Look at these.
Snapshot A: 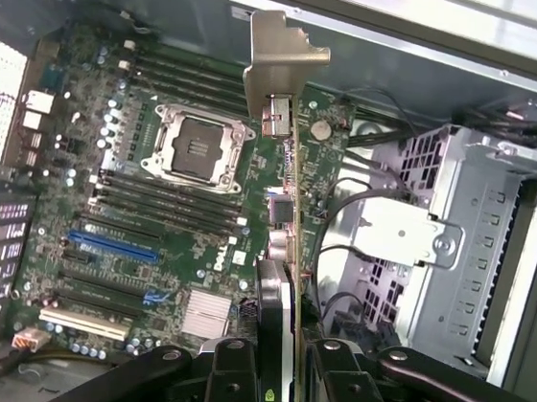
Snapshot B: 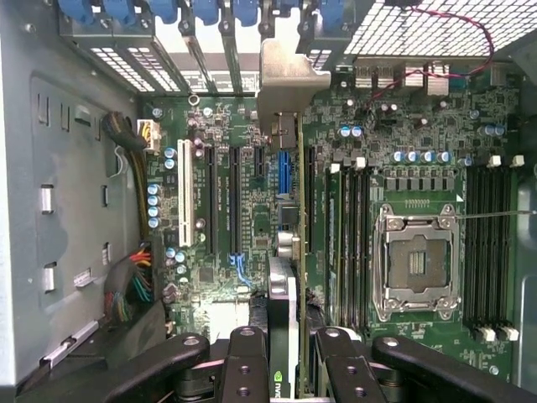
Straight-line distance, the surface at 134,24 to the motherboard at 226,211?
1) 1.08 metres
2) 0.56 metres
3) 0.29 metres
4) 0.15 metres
4
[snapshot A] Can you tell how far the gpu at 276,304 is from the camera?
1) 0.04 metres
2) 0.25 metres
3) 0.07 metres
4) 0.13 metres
4
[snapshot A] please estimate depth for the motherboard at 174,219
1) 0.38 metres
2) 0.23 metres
1
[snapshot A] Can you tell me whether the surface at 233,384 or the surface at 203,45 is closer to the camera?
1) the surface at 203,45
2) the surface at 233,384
2
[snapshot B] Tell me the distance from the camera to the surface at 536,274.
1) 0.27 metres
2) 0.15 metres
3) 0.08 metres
1
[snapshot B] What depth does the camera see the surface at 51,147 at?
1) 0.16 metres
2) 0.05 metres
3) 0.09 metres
1
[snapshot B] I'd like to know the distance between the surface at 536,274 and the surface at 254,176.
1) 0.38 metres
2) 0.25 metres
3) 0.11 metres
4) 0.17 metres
2
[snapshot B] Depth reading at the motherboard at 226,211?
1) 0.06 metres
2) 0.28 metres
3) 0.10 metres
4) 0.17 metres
2
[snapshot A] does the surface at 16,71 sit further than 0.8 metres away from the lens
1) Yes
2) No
2
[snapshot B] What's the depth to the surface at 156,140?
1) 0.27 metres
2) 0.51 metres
1
